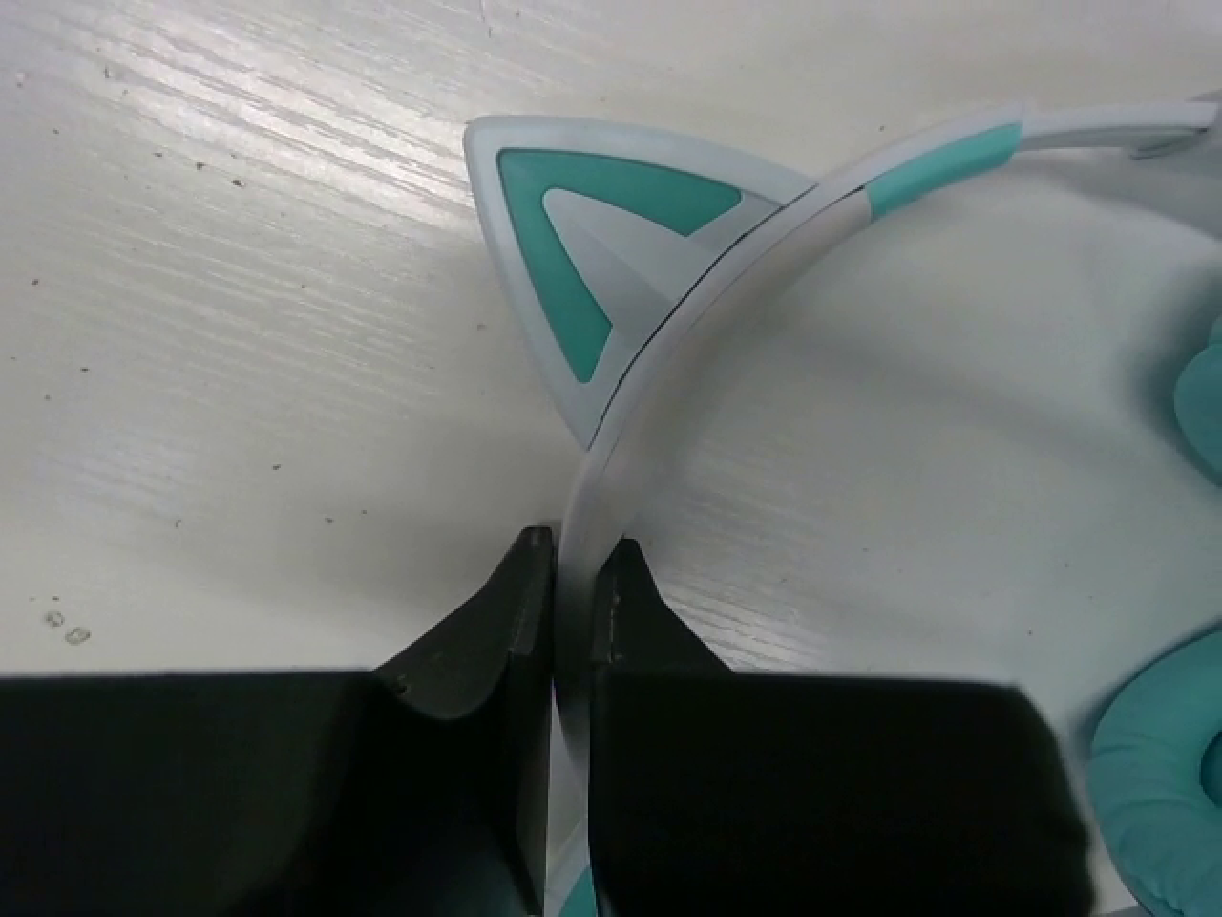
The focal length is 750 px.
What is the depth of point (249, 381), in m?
0.137
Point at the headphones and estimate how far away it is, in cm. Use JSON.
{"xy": [634, 239], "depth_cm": 11.8}
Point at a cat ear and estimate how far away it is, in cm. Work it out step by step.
Pixel: (604, 218)
Endpoints: (476, 121), (681, 298)
Span in pixels = sqrt((681 - 476)^2 + (298 - 121)^2) = 271 px
True span: about 4.2 cm
Distance = focal length * true span / span in pixels = 750 * 4.2 / 271 = 11.6 cm
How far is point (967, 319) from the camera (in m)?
0.148
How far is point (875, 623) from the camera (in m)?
0.164
